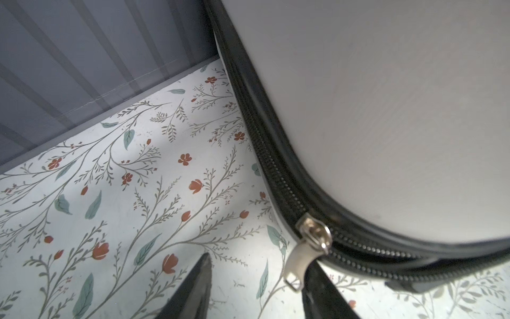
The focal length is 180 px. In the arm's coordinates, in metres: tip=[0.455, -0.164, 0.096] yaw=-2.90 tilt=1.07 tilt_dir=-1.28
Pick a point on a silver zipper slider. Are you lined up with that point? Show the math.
Silver zipper slider: at (314, 246)
Where the gripper would land if it went straight down: (261, 274)
Error right in the image ≈ 0.026 m
Error up in the image ≈ 0.003 m
Image right, in the arm's axes = (cos(yaw), sin(yaw)) = (cos(-2.90), sin(-2.90)) = (-0.971, -0.239)
Image up, in the arm's axes = (-sin(yaw), cos(yaw)) = (0.239, -0.971)
Move = error right * image right + error up * image up = 0.026 * (-0.971, -0.239) + 0.003 * (0.239, -0.971) = (-0.025, -0.009) m
Goal = tip + move = (0.455, -0.164) + (-0.025, -0.009) = (0.430, -0.173) m
Distance to move = sqrt((-0.025)^2 + (-0.009)^2) = 0.027 m
Lined up (within 0.02 m)? 0.027 >= 0.02, so no
